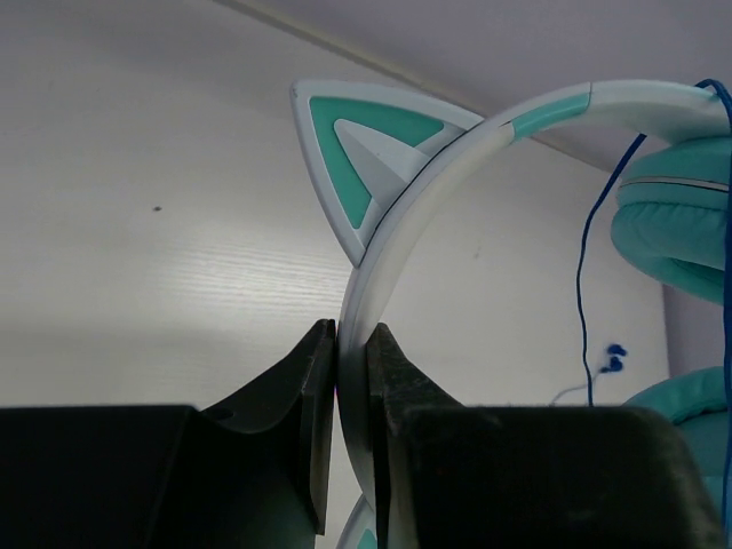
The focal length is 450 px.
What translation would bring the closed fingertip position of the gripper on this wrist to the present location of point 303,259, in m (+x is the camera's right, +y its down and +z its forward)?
(-0.057, -0.037, 0.280)

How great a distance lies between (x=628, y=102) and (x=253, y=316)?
0.33 m

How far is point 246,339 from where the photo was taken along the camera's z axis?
1.278ft

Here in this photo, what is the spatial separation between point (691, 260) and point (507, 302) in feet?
1.48

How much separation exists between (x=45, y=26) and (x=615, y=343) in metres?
0.78

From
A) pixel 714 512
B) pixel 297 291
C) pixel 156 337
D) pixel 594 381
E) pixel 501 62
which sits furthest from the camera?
pixel 594 381

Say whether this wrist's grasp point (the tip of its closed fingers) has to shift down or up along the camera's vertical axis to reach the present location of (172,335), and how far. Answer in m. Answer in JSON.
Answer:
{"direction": "down", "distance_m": 0.028}

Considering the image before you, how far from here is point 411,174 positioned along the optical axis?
0.12 metres

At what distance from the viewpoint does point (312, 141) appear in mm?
118

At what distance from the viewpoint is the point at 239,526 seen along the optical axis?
5.3cm

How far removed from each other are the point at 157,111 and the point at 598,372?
653mm

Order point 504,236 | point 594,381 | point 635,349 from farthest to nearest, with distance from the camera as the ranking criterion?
point 635,349, point 594,381, point 504,236

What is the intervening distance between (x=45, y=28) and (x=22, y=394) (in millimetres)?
274

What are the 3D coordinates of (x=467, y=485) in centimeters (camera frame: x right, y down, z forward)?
(0.7, 1.4, 3.0)

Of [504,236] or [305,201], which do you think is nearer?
[305,201]

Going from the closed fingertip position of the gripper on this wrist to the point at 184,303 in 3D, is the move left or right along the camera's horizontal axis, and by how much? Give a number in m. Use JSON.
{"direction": "left", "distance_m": 0.146}

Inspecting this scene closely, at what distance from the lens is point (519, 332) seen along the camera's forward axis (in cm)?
57.8

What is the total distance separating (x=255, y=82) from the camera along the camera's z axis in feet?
1.41

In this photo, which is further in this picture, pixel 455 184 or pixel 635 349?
pixel 635 349

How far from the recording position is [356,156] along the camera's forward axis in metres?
0.12

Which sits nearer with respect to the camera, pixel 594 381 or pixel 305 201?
pixel 305 201

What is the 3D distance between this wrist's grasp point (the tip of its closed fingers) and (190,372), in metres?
0.26

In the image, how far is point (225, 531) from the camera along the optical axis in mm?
49

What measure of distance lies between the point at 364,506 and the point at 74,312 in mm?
287

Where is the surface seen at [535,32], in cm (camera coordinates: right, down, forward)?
(17.3, -25.7, 45.9)

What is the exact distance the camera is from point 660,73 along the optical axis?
517mm

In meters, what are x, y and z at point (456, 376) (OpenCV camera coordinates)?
(0.100, 0.109, 0.510)
